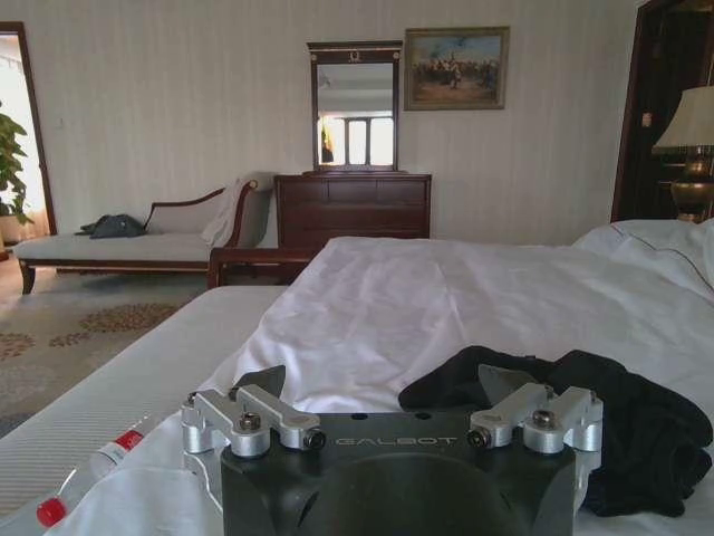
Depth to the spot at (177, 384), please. 98.6 cm or so.
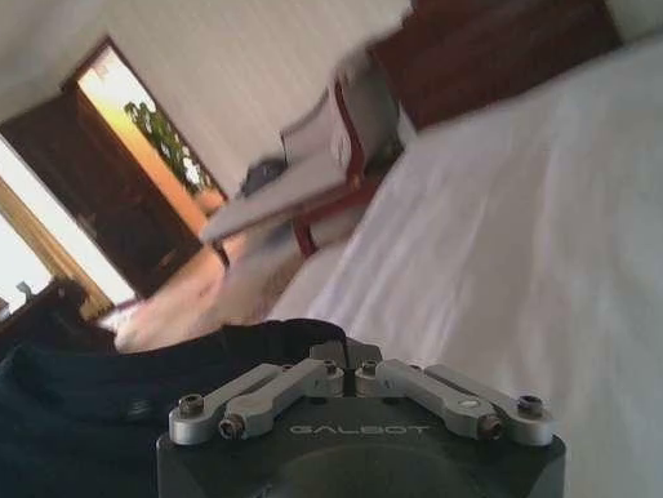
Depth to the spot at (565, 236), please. 73.0 cm or so.
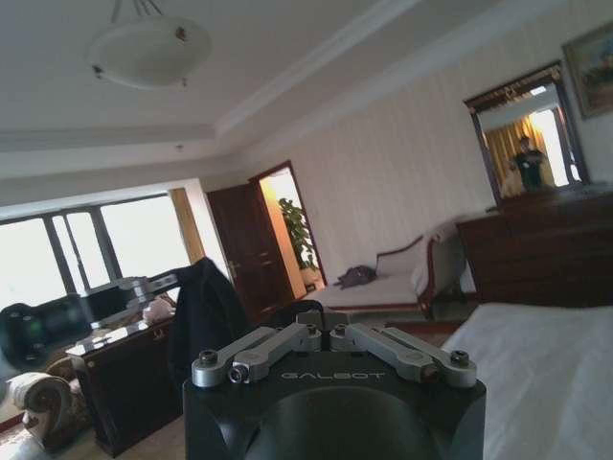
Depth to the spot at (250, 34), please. 251.0 cm or so.
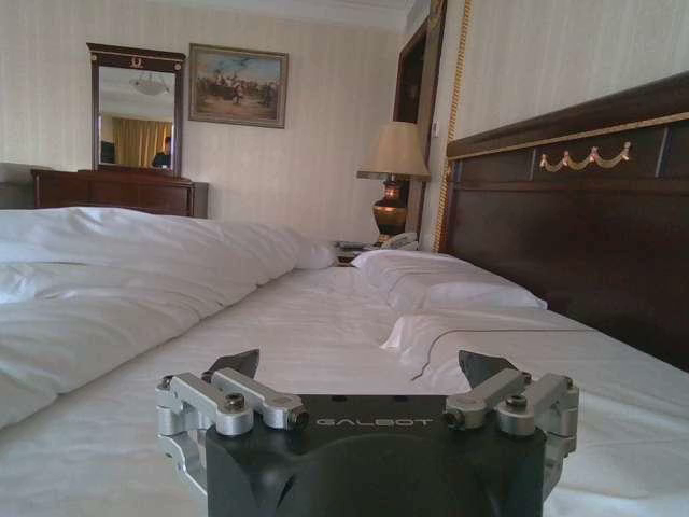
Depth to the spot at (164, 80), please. 335.6 cm or so.
